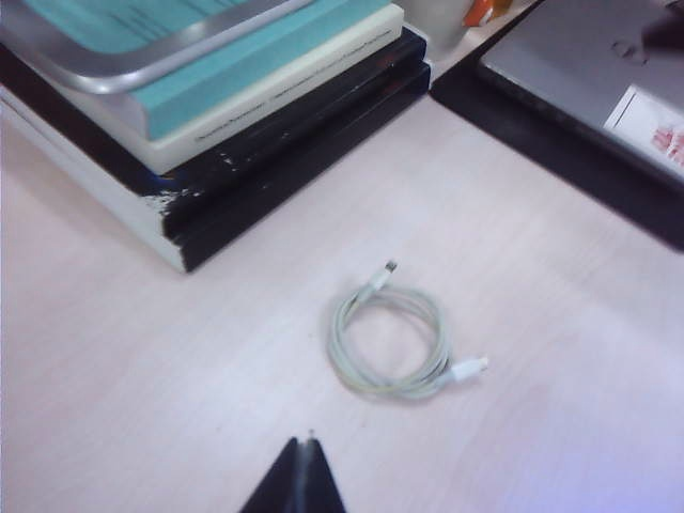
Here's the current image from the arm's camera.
Is the spot at pixel [26, 134] more distant from the camera than 20 cm?
=> Yes
Which is nearer to us in this shot, the spot at pixel [635, 377] or the spot at pixel [136, 59]? Tell me briefly.
=> The nearer one is the spot at pixel [136, 59].
What's the straight distance from the spot at pixel [136, 59] over to the spot at pixel [122, 376] in centimeters? Tell me briefly.
=> Best guess: 16.9 cm.
